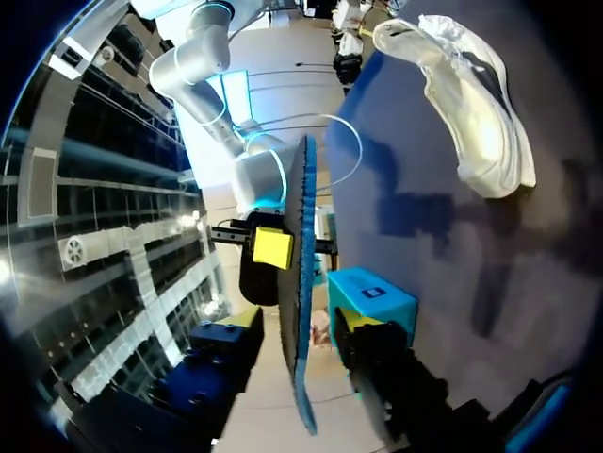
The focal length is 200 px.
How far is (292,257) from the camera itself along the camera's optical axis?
11.8cm

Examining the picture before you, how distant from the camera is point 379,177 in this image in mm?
521

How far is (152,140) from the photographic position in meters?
4.071

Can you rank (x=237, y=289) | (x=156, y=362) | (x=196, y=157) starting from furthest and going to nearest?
(x=156, y=362)
(x=237, y=289)
(x=196, y=157)

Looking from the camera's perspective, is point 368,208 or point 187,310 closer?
point 368,208

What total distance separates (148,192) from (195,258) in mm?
2769

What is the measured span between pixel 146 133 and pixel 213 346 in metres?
6.266

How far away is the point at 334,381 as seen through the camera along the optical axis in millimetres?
1653

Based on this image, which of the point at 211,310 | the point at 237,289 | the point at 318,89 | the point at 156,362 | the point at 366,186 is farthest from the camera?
the point at 211,310

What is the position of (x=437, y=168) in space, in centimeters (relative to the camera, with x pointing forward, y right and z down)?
(28.8, 25.2, -11.5)

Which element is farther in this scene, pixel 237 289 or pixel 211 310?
pixel 211 310

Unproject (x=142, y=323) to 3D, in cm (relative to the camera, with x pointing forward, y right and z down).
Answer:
(321.9, -369.7, 216.1)

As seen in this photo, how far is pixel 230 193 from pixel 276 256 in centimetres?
217.3

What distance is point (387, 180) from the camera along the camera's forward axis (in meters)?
0.479

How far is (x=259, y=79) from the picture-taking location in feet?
5.903

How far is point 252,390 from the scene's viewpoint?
5.260 ft

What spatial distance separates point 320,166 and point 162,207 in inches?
194.53

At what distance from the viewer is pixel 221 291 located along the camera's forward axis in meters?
6.696

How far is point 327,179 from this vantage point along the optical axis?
7.309 ft

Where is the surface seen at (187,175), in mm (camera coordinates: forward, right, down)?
(5568, -3675, -1827)

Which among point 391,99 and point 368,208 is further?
point 368,208

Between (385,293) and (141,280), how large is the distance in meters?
5.189

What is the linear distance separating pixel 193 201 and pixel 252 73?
5.545 meters
